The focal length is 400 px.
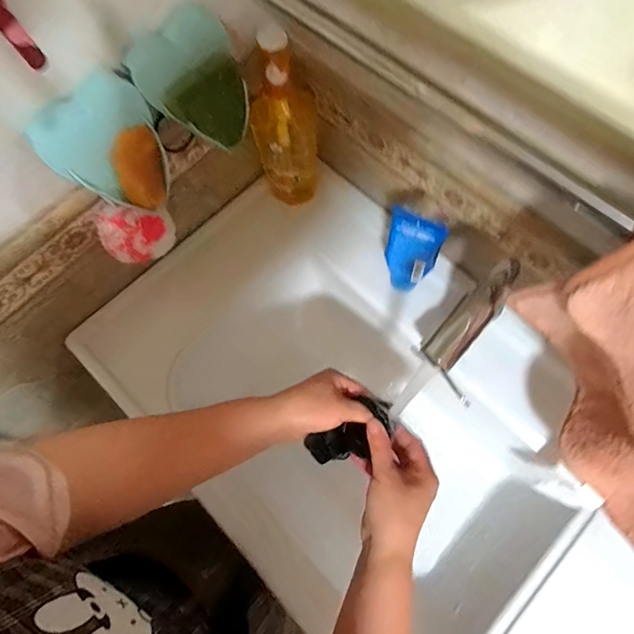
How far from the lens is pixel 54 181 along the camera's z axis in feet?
1.38

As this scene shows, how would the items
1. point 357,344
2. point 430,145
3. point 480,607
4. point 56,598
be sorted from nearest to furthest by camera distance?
point 56,598, point 430,145, point 480,607, point 357,344

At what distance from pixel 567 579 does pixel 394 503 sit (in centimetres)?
34.7

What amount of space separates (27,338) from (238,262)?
311mm

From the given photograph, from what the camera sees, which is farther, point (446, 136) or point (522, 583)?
point (522, 583)

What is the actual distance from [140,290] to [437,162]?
46.2cm

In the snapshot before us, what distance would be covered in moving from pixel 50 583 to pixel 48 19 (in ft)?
1.34

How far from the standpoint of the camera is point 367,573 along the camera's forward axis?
0.34 metres

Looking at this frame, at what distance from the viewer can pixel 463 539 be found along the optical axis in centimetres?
59.4

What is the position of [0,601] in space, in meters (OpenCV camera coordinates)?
(-0.169, 0.152, 0.214)

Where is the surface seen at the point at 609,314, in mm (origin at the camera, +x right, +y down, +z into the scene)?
(199, -2, 272)

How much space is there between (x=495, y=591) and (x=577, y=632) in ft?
0.32

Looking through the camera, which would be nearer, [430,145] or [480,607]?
[430,145]

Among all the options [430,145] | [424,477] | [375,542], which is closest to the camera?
[375,542]

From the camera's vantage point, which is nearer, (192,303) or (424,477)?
(424,477)

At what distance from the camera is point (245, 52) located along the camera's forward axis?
0.47m

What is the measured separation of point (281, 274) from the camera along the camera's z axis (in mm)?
672

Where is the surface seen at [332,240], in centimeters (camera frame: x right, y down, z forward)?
(2.5, -12.4, 65.1)

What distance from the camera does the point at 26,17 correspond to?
0.999 feet

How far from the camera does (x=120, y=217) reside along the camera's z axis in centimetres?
45.4

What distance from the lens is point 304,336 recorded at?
833mm

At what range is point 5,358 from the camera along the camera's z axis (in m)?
0.53

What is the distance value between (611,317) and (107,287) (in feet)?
1.95
